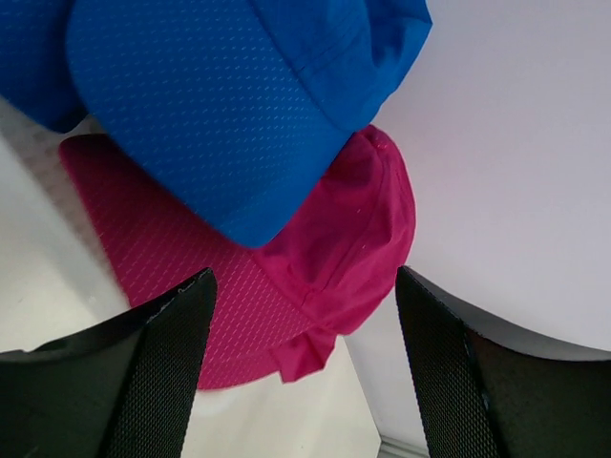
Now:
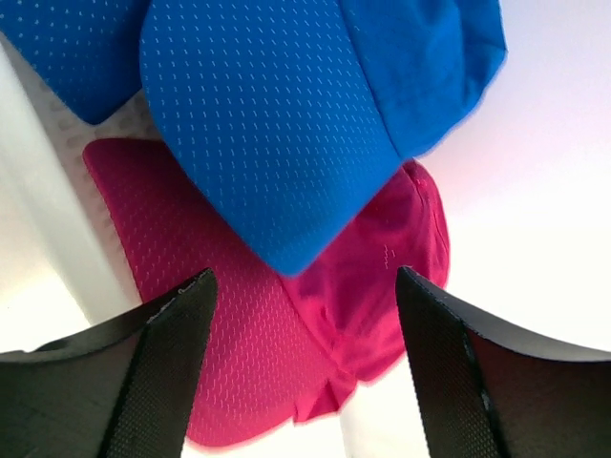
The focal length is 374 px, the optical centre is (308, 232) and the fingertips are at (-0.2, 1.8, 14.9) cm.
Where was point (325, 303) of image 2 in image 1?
[290, 261]
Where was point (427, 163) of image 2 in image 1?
[384, 128]
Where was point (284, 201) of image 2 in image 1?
[240, 185]
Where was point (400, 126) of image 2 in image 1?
[326, 94]
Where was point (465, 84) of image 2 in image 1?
[376, 46]
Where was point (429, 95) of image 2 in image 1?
[340, 59]
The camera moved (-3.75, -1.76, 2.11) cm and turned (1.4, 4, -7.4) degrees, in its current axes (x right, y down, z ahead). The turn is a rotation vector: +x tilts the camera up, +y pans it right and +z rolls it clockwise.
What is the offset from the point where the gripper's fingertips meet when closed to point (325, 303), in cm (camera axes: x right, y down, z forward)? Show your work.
Same point in image 1: (290, 261)
Lens distortion: small
With the camera's turn undone = (290, 261) rotated by (-1.4, -4, 7.4) degrees = (259, 266)
Disparity in x = 259 - 325 = -66 px
Pixels from centre = 259 - 308 = -49 px
Depth = (focal length · move right - pixels from centre · move ahead) / disparity = (374 · (-3.75) - (-49) · 2.11) / (-66) = (-1402.5 - (-103.39)) / (-66) = -1299.11 / (-66) = 19.7 cm
Right of the camera = (x - centre x) · depth / focal length = (325 - 308) · 19.7 / 374 = 0.9 cm
Down from the camera = (y - centre y) · depth / focal length = (303 - 232) · 19.7 / 374 = 3.7 cm
From the fingertips = (right, down, depth) - fingertips = (0.9, 3.7, 19.7) - (-0.2, 1.8, 14.9) = (1.1, 1.9, 4.8) cm
Is that point where the fingertips would close? no
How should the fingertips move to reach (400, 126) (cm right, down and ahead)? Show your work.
Same point in image 1: (326, 94)
Lens distortion: small
With the camera's turn undone = (326, 94) rotated by (-1.4, -4, 7.4) degrees = (317, 106)
Disparity in x = 317 - 400 = -83 px
Pixels from centre = 317 - 308 = 9 px
Depth = (focal length · move right - pixels from centre · move ahead) / disparity = (374 · (-3.75) - 9 · 2.11) / (-83) = (-1402.5 - 18.99) / (-83) = -1421.49 / (-83) = 17.1 cm
Right of the camera = (x - centre x) · depth / focal length = (400 - 308) · 17.1 / 374 = 4.2 cm
Down from the camera = (y - centre y) · depth / focal length = (126 - 232) · 17.1 / 374 = -4.8 cm
From the fingertips = (right, down, depth) - fingertips = (4.2, -4.8, 17.1) - (-0.2, 1.8, 14.9) = (4.4, -6.6, 2.2) cm
Is that point where the fingertips would close? no
